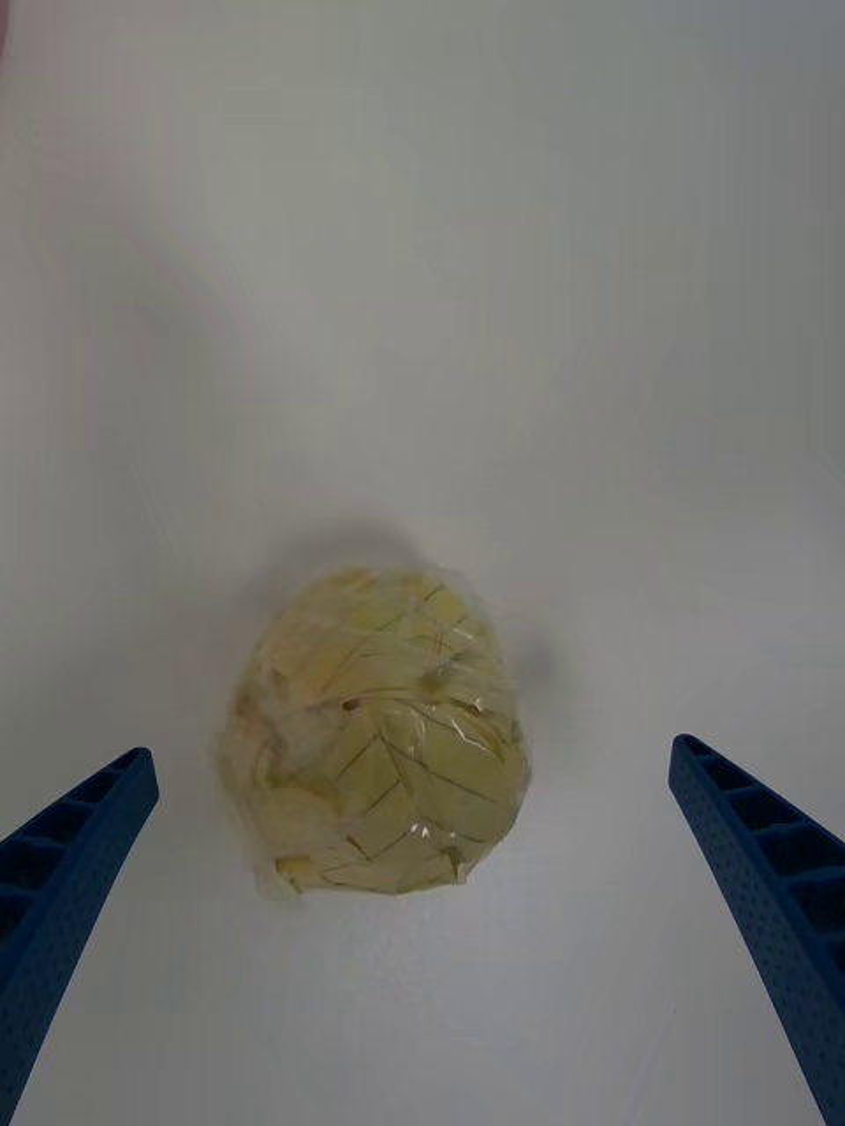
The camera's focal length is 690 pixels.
measured depth of the pale yellow wrinkled wad (millimetres): 116
the pale yellow wrinkled wad est. width (millimetres): 60
